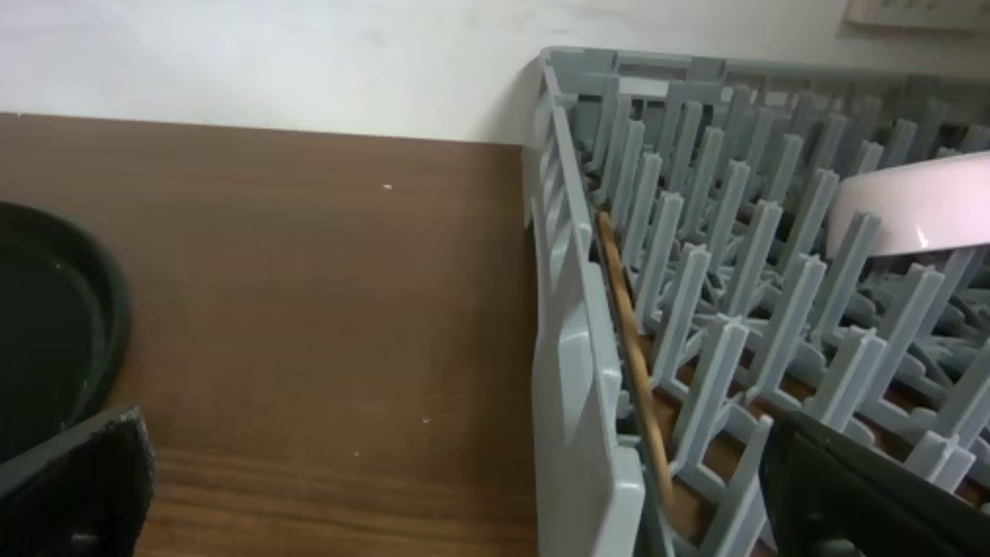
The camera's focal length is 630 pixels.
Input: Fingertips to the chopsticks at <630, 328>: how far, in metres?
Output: 0.276 m.
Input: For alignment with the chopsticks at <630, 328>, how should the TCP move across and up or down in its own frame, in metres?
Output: 0.099 m right; 0.134 m down.
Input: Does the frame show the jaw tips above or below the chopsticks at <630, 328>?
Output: Below.
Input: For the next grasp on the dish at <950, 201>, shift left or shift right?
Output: Right.
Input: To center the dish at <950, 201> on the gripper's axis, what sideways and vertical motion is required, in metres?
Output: 0.264 m right; 0.063 m down.
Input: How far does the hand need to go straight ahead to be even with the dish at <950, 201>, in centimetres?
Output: 23.4 cm.
